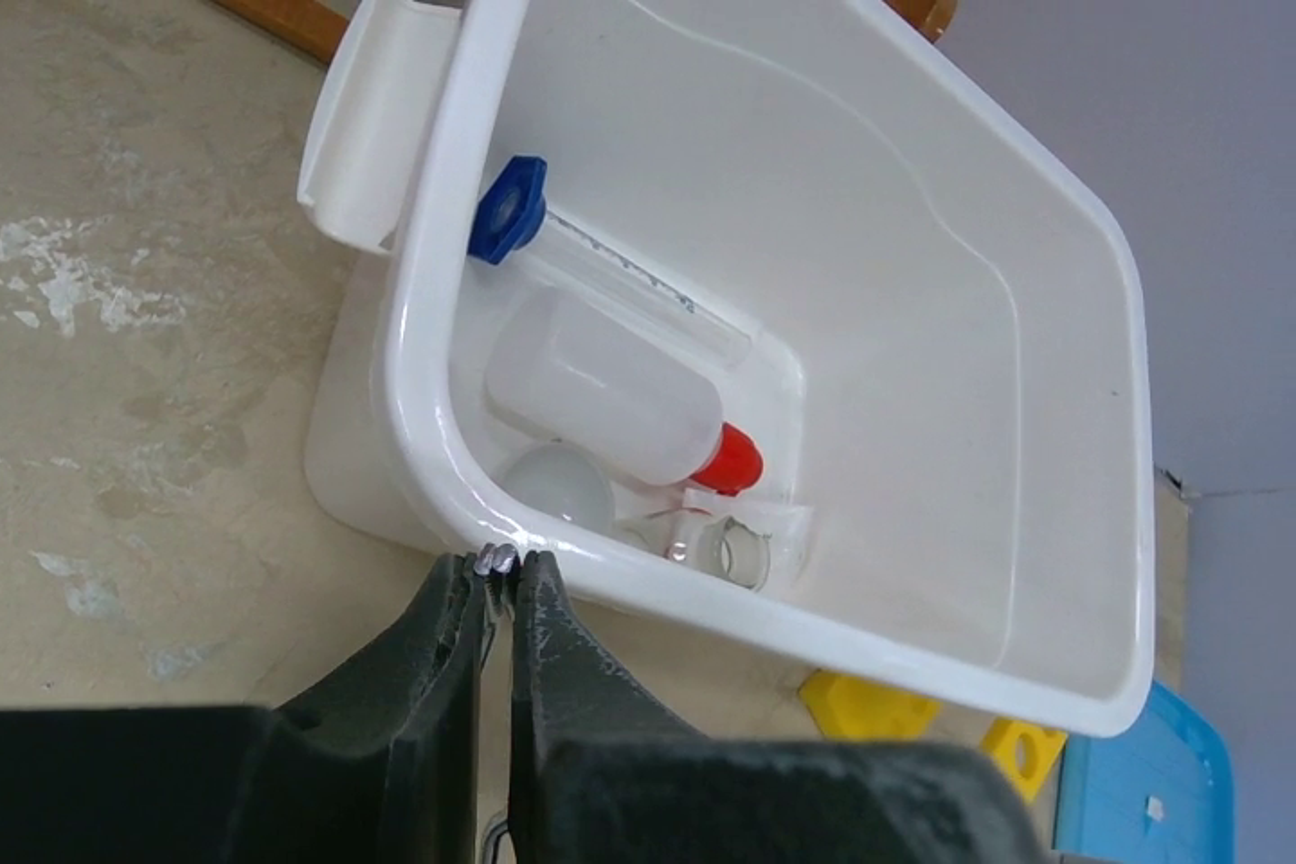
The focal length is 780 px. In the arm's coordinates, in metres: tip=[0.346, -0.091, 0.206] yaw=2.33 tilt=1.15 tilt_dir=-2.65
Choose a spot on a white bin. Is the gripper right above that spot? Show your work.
White bin: at (773, 144)
Spot straight below the gripper: (275, 595)
Error right in the picture ≈ 0.163 m
Error up in the picture ≈ 0.191 m
Picture right, in the arm's axes = (cos(yaw), sin(yaw)) = (cos(2.33), sin(2.33)) = (-0.688, 0.725)
Picture up, in the arm's axes = (-sin(yaw), cos(yaw)) = (-0.725, -0.688)
Move = error right * picture right + error up * picture up = 0.163 * (-0.688, 0.725) + 0.191 * (-0.725, -0.688) = (-0.251, -0.013) m
Goal = tip + move = (0.346, -0.091) + (-0.251, -0.013) = (0.095, -0.104) m
Distance to move = sqrt((-0.251)^2 + (-0.013)^2) = 0.251 m
Lined up (within 0.02 m)? 0.251 >= 0.02, so no
